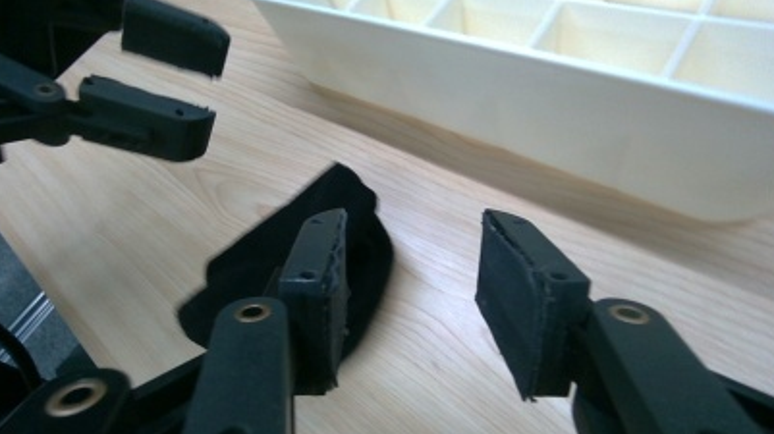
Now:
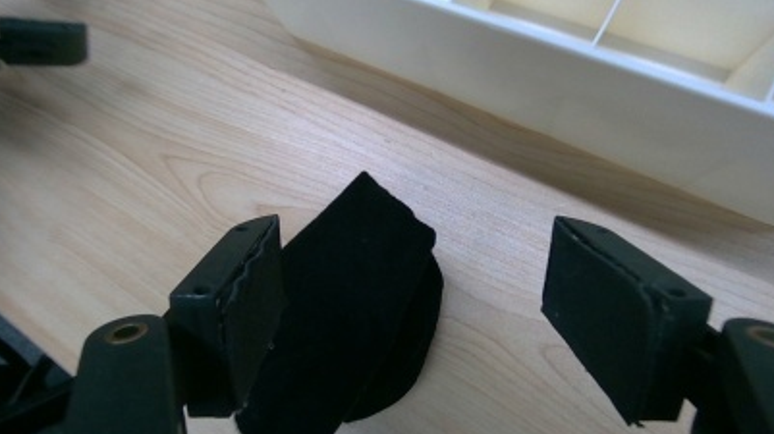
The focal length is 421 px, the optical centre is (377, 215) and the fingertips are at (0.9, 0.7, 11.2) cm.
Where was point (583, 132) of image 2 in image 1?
[523, 135]
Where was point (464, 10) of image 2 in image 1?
[430, 31]
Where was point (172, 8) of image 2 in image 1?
[227, 68]
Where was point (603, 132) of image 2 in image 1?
[535, 130]
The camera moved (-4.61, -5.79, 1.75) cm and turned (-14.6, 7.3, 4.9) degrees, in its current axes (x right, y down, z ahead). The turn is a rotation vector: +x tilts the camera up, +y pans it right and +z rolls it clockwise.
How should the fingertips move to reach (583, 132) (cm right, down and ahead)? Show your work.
In image 1: (523, 135)
Lens distortion: small
Corrected for the turn = (523, 135) rotated by (14.6, -7.3, -4.9) degrees = (463, 10)
Disparity in y = 10 - 132 = -122 px
Pixels from centre = 10 - 215 = -205 px
Depth = (focal length * move down - pixels from centre * move ahead) / disparity = (421 * (-5.79) - (-205) * 1.75) / (-122) = (-2437.59 - (-358.75)) / (-122) = -2078.84 / (-122) = 17.0 cm
Right of the camera = (x - centre x) * depth / focal length = (583 - 377) * 17.0 / 421 = 8.3 cm
Down from the camera = (y - centre y) * depth / focal length = (132 - 215) * 17.0 / 421 = -3.4 cm
From the fingertips = (right, down, depth) - fingertips = (8.3, -3.4, 17.0) - (0.9, 0.7, 11.2) = (7.4, -4.1, 5.8) cm
Between the fingers? no
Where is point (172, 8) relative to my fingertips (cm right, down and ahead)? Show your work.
In image 1: (227, 68)
Lens distortion: small
Corrected for the turn = (227, 68) rotated by (14.6, -7.3, -4.9) degrees = (117, -62)
Disparity in y = -62 - 8 = -70 px
Pixels from centre = -62 - 215 = -277 px
Depth = (focal length * move down - pixels from centre * move ahead) / disparity = (421 * (-5.79) - (-277) * 1.75) / (-70) = (-2437.59 - (-484.75)) / (-70) = -1952.84 / (-70) = 27.9 cm
Right of the camera: about -13.8 cm
Down from the camera: about -13.9 cm
From the fingertips = (right, down, depth) - fingertips = (-13.8, -13.9, 27.9) - (0.9, 0.7, 11.2) = (-14.7, -14.6, 16.7) cm
Between the fingers? no
